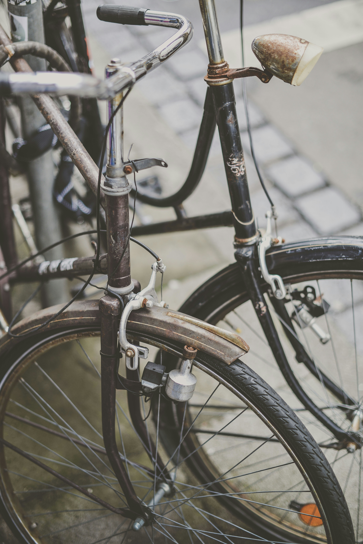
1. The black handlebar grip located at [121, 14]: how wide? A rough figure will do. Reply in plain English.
1 inch
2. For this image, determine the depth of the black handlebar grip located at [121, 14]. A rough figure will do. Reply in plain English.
Depth: 36 inches.
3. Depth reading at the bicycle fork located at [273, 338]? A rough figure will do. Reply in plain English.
I'd estimate 38 inches.
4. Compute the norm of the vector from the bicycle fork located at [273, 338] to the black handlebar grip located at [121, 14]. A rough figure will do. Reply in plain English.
~21 inches
